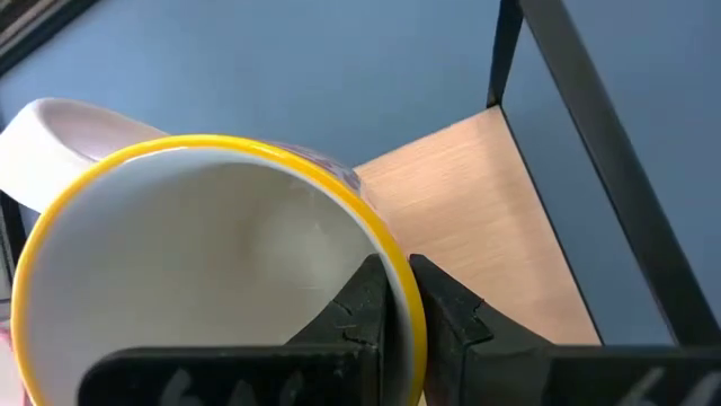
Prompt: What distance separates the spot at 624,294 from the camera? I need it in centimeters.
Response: The depth is 24.0 cm.

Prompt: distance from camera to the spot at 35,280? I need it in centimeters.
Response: About 8.2 cm.

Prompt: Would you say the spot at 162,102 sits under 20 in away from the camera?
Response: Yep.

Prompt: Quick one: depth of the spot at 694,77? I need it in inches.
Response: Roughly 9.3 in from the viewpoint.

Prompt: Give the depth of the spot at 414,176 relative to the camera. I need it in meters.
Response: 0.250 m, roughly.

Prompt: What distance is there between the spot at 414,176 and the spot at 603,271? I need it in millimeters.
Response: It comes to 144 mm.

